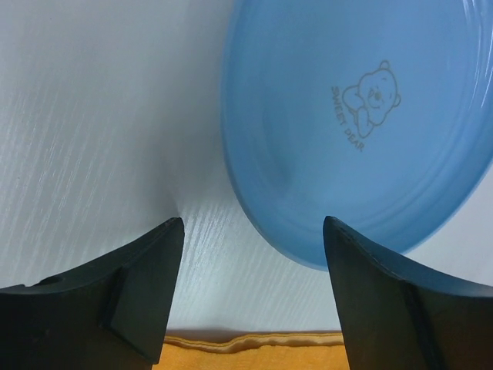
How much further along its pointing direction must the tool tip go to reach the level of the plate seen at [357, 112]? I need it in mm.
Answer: 61
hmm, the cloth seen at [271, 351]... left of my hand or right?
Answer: right
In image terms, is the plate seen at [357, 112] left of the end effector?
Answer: No.
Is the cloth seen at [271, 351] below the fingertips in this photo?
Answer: Yes.
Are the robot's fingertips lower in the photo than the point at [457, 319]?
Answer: No.
